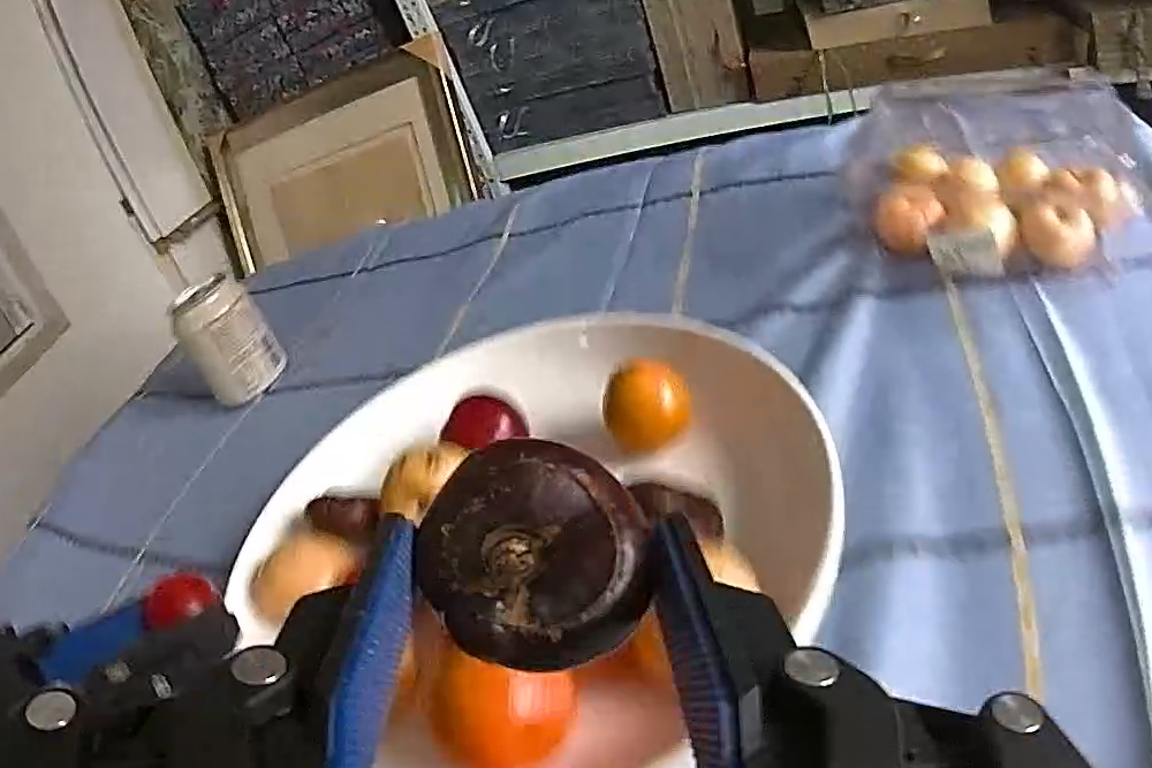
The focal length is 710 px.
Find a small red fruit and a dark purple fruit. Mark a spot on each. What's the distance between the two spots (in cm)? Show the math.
Small red fruit: at (482, 418), depth ≈ 31.0 cm
Dark purple fruit: at (532, 538), depth ≈ 10.6 cm
Offset in the image plane ≈ 2.2 cm
Depth offset = 31.0 - 10.6 = 20.4 cm
Distance = √(offset in the image plane² + depth offset²) = √(2.2² + 20.4²) = 20.5 cm
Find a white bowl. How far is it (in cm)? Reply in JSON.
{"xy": [757, 450], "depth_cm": 27.0}
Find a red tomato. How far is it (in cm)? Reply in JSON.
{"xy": [181, 595], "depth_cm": 20.3}
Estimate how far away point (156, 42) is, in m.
1.40
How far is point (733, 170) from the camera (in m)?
0.51
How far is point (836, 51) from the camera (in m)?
1.07
